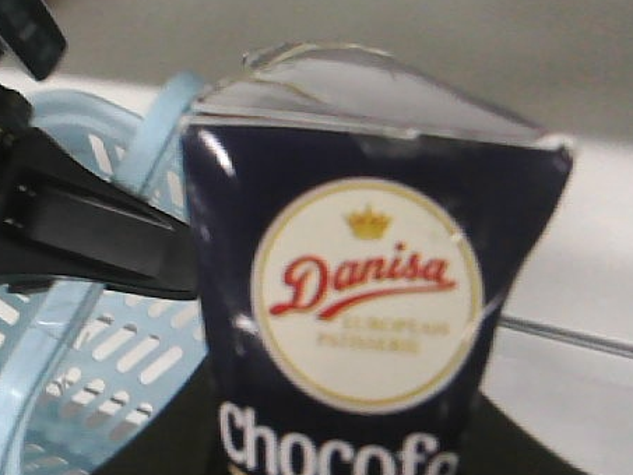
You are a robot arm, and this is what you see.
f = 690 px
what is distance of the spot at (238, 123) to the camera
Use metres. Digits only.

0.070

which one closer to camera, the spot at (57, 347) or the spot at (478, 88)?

spot at (57, 347)

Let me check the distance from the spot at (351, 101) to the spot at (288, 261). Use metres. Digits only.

0.020

